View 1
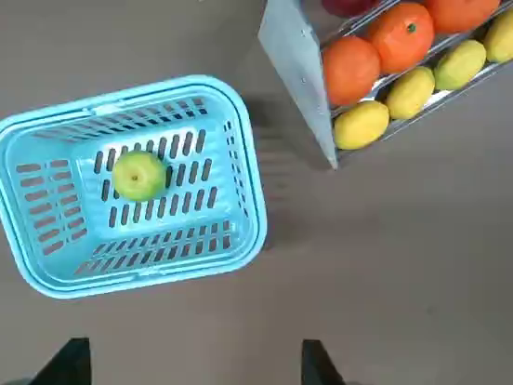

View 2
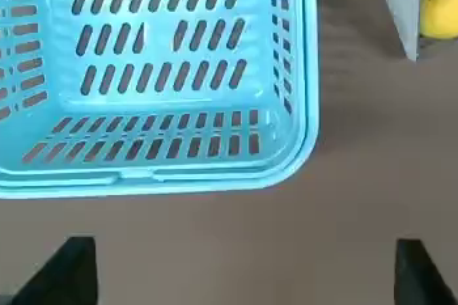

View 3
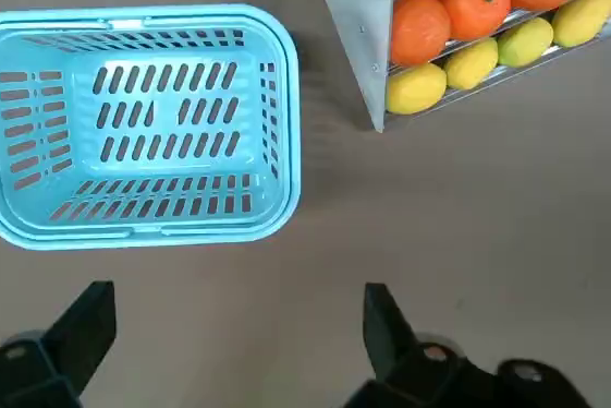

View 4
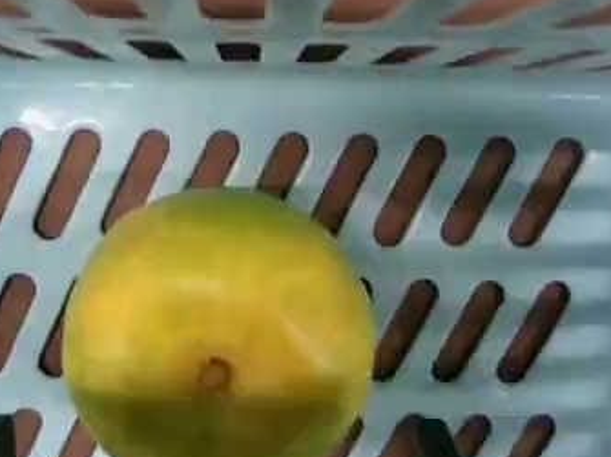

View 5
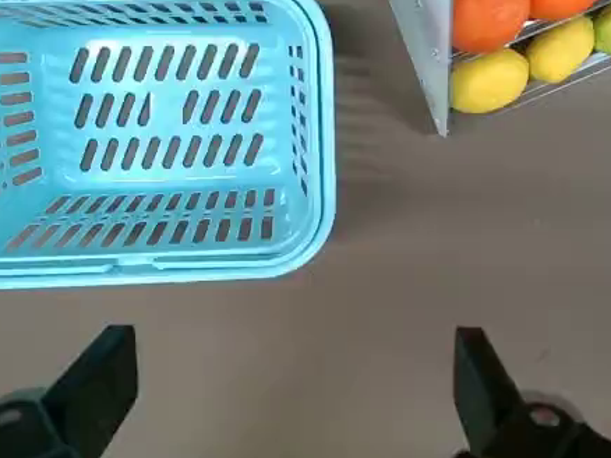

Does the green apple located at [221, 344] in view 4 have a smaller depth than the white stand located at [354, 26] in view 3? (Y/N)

Y

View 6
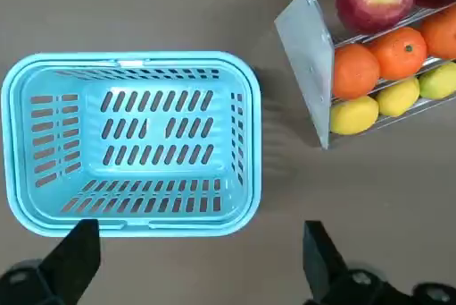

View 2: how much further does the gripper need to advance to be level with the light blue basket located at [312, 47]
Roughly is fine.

272 millimeters

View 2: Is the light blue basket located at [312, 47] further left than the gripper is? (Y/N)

N

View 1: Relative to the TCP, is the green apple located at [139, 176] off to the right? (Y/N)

N

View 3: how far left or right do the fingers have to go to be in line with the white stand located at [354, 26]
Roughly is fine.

Right 107 millimeters

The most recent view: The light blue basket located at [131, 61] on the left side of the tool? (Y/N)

Y

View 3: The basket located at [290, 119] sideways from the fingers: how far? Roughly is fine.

Right 29 millimeters

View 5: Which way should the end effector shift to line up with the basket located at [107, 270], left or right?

Left

